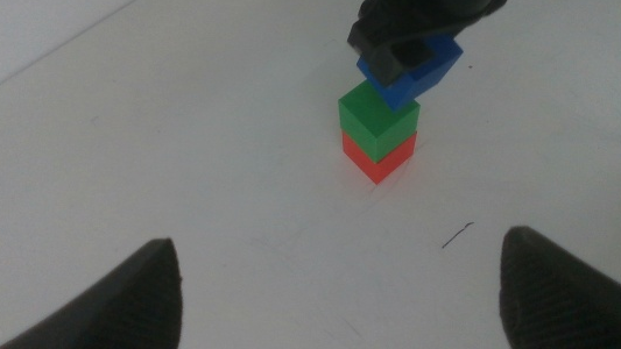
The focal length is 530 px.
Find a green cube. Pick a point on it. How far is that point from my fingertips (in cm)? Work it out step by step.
Where the fingertips would meet: pixel (349, 268), depth ≈ 11.9 cm
Green cube: pixel (378, 127), depth ≈ 42.2 cm
Ahead = object depth - fingertip depth = 42.2 - 11.9 = 30.3 cm
Right of the fingertips ≈ 3.2 cm
Down from the fingertips ≈ -4.1 cm
Total distance = √(ahead² + right² + down²) = √(30.3² + 3.2² + (-4.1)²) = 30.7 cm
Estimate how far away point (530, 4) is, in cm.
60.0
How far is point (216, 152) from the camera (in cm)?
55.1
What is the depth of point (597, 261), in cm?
46.1
